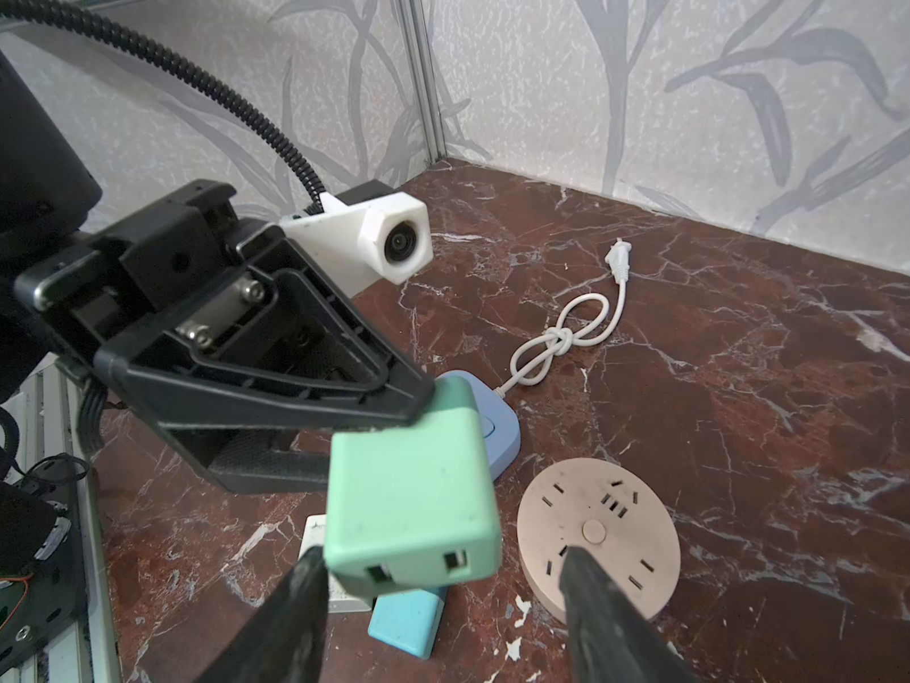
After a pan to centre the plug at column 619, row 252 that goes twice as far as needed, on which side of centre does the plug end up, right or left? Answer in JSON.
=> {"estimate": "left"}
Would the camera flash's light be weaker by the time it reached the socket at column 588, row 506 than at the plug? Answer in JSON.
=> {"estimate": "no"}
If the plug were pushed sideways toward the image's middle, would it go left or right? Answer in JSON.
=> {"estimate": "left"}
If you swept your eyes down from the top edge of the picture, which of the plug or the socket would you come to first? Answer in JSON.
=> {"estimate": "the plug"}
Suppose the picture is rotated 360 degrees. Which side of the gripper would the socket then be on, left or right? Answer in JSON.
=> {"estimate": "right"}
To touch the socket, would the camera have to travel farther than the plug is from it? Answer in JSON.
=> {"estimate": "no"}
